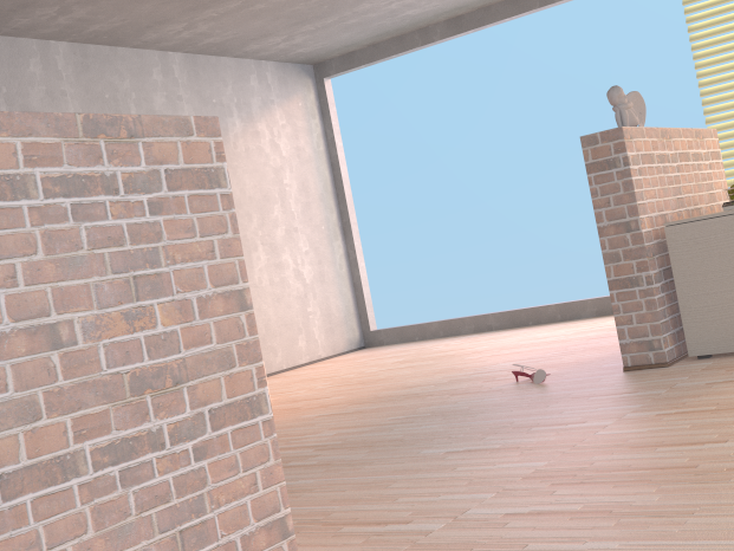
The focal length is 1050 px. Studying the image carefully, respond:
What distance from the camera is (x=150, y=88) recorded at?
737 cm

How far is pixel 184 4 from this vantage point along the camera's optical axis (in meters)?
6.44

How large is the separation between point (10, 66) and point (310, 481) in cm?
408

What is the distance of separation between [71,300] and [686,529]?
51.9 inches

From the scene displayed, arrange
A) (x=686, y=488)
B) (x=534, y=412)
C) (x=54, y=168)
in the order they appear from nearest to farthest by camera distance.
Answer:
(x=54, y=168) < (x=686, y=488) < (x=534, y=412)

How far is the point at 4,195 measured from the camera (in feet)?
6.28

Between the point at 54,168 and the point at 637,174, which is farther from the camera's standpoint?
the point at 637,174

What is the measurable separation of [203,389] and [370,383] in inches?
152

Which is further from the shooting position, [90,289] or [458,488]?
[458,488]

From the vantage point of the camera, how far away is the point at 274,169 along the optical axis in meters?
8.35

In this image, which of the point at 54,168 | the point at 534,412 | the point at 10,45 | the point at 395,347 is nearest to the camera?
the point at 54,168

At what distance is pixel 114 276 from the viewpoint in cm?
209

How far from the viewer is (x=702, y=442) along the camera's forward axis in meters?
2.93

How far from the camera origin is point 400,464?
3461mm

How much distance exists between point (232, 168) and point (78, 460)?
6109 mm

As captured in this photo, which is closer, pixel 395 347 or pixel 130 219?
pixel 130 219

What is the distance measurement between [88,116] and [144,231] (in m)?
0.26

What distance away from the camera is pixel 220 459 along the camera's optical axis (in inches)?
89.0

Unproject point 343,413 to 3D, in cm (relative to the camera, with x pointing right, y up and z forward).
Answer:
(-11, -65, 500)

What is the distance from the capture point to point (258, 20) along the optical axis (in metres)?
7.16

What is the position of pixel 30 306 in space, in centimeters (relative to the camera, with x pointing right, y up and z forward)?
(-62, -6, 192)

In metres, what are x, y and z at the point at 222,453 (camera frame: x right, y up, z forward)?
(-0.31, -0.38, 2.27)

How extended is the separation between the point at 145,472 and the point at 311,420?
289 centimetres
